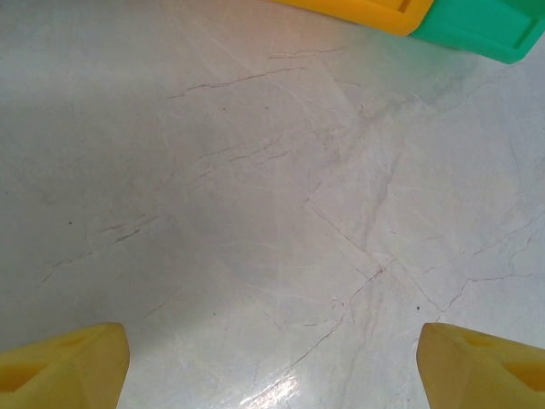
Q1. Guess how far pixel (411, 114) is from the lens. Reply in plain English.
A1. The camera sees pixel (411, 114) at a depth of 22.0 cm.

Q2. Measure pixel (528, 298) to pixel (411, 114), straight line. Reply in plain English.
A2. Pixel (411, 114) lies at a distance from pixel (528, 298) of about 17.4 cm.

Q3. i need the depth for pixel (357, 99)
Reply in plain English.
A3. The range from the camera to pixel (357, 99) is 19.5 cm.

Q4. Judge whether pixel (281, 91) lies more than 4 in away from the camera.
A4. yes

